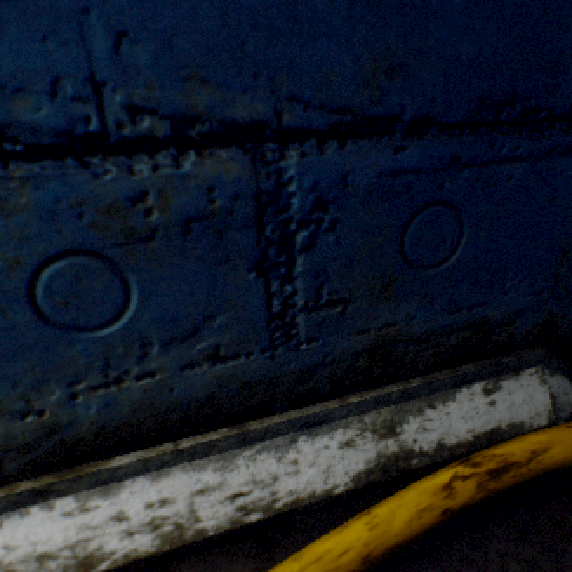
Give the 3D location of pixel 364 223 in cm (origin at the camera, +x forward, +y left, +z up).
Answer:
(84, -12, 9)

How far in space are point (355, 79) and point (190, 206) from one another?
10.5 inches

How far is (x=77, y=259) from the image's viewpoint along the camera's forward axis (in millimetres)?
754

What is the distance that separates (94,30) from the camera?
2.15 ft

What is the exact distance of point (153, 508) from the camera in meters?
0.90

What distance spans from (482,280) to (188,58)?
575 mm

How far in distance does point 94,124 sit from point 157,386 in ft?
1.22

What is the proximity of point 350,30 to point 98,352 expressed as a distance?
1.75ft

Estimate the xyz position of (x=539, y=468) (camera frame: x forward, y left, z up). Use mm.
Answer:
(911, -458, -329)

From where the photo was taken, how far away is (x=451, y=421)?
1012 millimetres

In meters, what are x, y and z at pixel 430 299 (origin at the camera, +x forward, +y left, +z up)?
(0.94, -0.25, -0.03)

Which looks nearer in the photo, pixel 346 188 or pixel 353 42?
pixel 353 42

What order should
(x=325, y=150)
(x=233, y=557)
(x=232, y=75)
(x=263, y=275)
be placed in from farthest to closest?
(x=233, y=557)
(x=263, y=275)
(x=325, y=150)
(x=232, y=75)

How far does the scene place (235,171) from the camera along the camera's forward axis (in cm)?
76

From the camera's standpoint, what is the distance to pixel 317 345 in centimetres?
91

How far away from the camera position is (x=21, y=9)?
0.63 metres

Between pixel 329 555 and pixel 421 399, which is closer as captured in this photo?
pixel 329 555

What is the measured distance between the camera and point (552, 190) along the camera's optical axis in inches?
35.6

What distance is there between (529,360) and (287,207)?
61 centimetres

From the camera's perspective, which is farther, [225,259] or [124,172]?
[225,259]

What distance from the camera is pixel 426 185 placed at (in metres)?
0.84

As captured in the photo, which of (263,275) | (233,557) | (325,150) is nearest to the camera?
(325,150)

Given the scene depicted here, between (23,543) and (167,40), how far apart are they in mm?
719
